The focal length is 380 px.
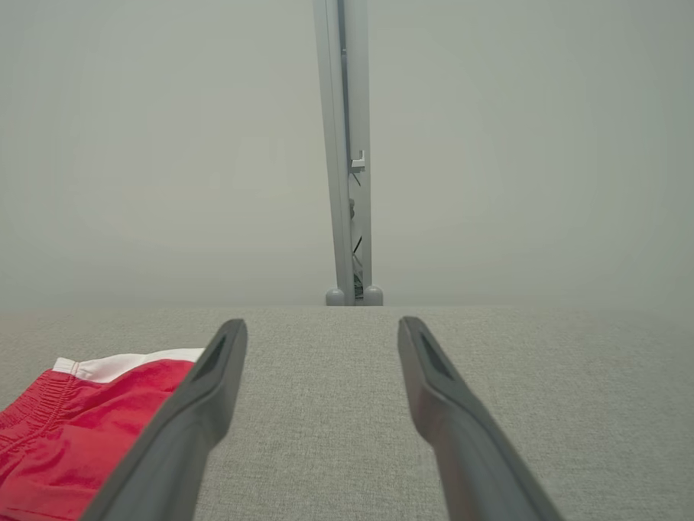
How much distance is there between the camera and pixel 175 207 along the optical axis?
71.0cm

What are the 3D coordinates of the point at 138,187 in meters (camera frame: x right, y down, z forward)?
(-0.395, -0.139, 0.696)

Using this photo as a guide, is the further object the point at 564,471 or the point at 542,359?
the point at 542,359

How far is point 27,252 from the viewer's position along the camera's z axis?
75.7cm

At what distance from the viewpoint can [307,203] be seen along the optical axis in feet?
2.29

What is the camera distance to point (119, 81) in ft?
2.05

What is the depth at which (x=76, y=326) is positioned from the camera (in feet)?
1.47

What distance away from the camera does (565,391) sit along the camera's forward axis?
313 mm

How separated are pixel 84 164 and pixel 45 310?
0.31 m

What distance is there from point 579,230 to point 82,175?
911 mm

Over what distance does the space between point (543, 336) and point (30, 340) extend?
58.6 cm

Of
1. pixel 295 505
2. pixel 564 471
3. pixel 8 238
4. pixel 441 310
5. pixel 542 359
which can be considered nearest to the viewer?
pixel 295 505

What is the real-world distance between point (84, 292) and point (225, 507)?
77.4cm

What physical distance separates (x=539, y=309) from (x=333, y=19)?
500mm

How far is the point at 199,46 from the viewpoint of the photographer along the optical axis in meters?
0.60

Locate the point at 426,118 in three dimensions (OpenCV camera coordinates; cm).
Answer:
(12.5, -22.4, 63.6)

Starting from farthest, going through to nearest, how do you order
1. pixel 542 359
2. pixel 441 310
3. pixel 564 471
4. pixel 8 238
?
1. pixel 8 238
2. pixel 441 310
3. pixel 542 359
4. pixel 564 471

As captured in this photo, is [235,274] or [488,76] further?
[235,274]

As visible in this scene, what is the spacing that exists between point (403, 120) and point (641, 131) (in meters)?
0.36

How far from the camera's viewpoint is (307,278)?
29.95 inches

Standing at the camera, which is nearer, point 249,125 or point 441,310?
point 441,310

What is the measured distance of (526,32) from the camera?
0.58 meters

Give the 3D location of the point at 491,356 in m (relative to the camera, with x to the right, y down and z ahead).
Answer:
(0.135, 0.091, 0.357)
